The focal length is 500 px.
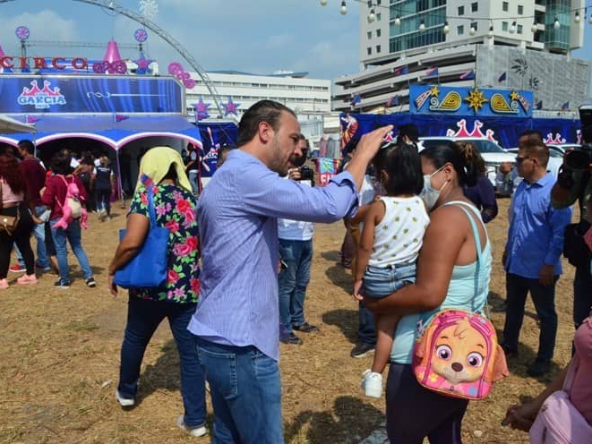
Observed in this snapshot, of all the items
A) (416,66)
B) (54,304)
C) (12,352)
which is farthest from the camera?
(416,66)

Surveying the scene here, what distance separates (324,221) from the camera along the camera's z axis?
1676 mm

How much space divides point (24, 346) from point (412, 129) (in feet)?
14.2

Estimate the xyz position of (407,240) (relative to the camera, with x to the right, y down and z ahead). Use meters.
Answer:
(0.54, 0.09, 2.40)

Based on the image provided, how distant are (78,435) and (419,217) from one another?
270 centimetres

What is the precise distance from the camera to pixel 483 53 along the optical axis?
66067 millimetres

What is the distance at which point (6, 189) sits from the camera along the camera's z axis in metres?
6.39

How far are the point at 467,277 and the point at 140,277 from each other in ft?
6.01

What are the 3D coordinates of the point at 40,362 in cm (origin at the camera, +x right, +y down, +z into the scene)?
(-232, 128, 454)

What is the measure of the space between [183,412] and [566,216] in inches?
125

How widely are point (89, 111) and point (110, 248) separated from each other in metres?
13.1

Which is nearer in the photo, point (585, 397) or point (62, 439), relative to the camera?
point (585, 397)

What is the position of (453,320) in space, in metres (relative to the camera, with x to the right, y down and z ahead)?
(0.59, 0.37, 1.85)

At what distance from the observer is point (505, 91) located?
26452 millimetres

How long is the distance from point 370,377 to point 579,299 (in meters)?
1.86

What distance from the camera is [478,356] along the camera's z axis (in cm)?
181

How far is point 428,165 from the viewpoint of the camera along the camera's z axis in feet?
7.69

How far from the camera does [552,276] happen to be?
3766mm

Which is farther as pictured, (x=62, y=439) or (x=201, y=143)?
(x=201, y=143)

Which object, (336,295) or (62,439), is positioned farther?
(336,295)

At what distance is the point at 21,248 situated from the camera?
6.93 metres

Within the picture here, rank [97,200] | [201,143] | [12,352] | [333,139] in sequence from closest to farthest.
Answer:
[12,352] → [97,200] → [201,143] → [333,139]

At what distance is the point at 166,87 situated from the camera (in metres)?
21.2
